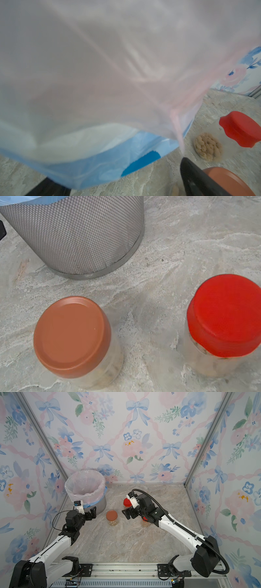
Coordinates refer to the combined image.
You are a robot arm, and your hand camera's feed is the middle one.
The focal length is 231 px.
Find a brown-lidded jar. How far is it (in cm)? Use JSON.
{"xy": [74, 337], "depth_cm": 24.4}
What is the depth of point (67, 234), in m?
0.32
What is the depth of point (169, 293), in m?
0.37
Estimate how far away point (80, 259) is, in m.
0.36
